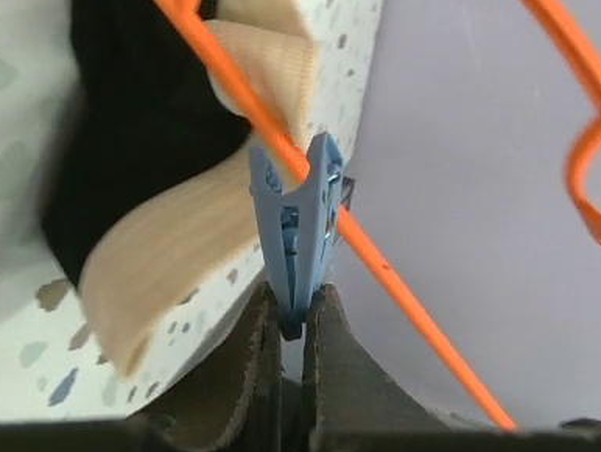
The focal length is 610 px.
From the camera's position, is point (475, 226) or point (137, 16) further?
point (475, 226)

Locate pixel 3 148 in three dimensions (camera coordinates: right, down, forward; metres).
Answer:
(-0.096, -0.025, 0.200)

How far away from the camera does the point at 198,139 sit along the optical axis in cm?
21.7

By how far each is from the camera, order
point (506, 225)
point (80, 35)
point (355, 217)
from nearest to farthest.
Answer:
point (80, 35), point (506, 225), point (355, 217)

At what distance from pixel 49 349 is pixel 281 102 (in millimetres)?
157

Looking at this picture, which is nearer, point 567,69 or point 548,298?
point 567,69

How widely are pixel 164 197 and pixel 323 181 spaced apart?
0.264ft

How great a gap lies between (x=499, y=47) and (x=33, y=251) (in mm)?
479

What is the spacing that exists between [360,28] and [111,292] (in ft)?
1.347

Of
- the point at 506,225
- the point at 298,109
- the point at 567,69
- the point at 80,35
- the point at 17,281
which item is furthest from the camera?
the point at 506,225

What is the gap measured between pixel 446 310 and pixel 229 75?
623 millimetres

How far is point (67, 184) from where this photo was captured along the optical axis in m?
0.221

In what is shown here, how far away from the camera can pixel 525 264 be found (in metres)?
0.670

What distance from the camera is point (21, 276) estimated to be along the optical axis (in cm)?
23.0

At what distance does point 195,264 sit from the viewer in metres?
0.194

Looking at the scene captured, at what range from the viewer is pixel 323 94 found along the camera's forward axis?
501 millimetres

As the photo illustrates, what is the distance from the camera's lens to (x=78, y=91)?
0.728 feet

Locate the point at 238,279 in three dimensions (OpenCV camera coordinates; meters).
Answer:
(-0.046, 0.040, 0.462)

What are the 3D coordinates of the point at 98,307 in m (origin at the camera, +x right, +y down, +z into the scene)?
(-0.064, 0.026, 0.199)

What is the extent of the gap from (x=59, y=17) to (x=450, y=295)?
0.611m

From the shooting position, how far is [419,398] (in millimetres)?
825

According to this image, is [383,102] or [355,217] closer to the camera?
[383,102]

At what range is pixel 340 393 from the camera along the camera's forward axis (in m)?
0.082
